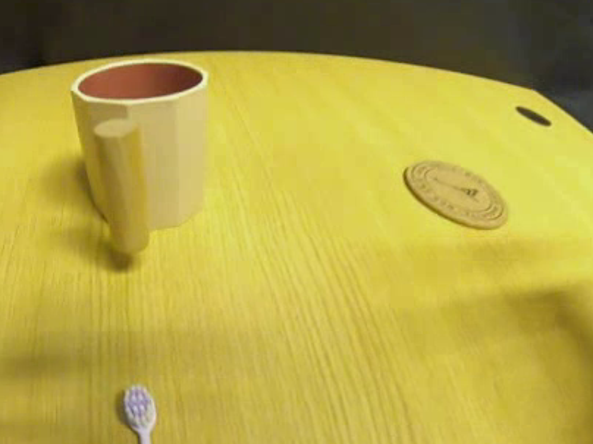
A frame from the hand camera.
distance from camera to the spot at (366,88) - 548 mm
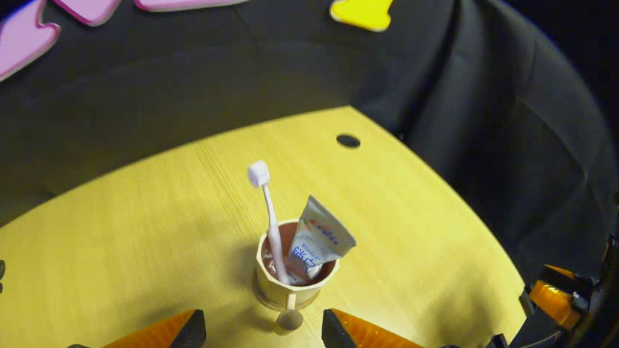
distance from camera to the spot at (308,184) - 399 mm
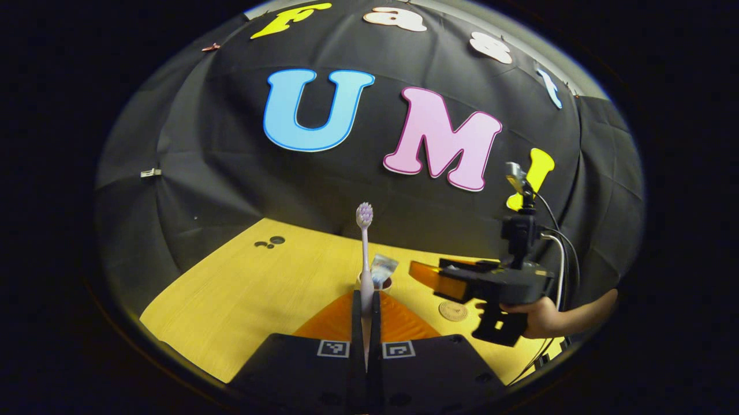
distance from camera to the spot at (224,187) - 525 mm
